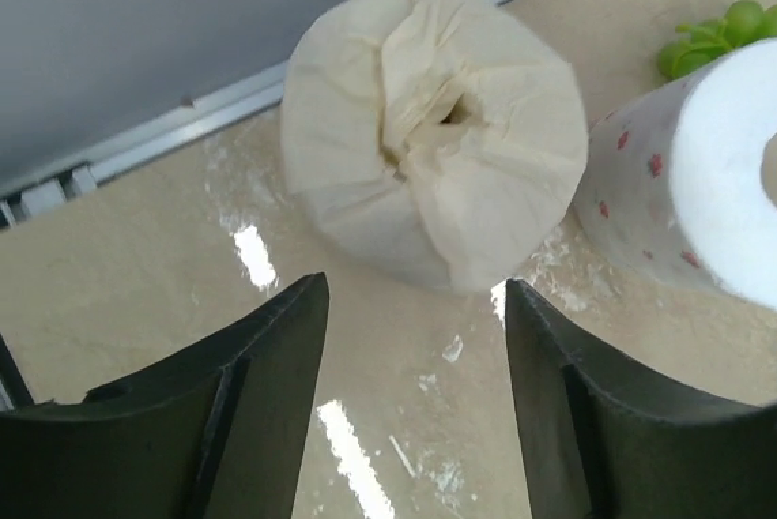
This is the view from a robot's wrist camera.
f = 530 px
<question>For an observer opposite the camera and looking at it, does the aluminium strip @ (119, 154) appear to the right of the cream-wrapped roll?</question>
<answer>Yes</answer>
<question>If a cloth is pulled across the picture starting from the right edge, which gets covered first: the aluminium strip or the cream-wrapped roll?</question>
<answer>The cream-wrapped roll</answer>
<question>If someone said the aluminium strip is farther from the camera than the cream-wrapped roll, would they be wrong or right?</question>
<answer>Right</answer>
